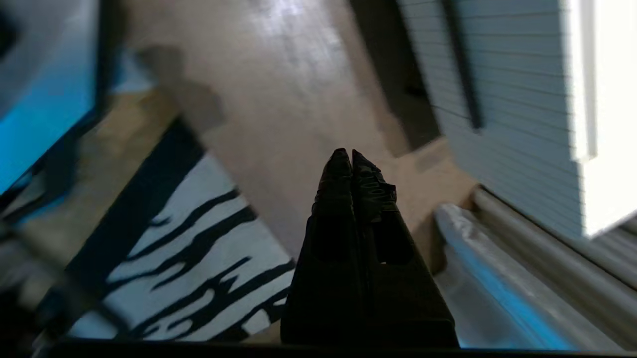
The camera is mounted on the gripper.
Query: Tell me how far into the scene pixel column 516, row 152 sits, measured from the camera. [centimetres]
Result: ~45.5 cm
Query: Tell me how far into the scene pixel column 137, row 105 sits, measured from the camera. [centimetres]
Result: ~60.0 cm
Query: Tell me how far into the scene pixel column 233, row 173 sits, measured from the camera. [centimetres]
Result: ~69.8 cm
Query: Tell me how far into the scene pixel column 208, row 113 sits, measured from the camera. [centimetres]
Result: ~64.1 cm
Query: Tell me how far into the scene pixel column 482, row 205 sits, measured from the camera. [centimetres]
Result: ~87.3 cm
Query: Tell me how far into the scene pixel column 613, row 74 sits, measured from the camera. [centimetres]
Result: ~32.0 cm
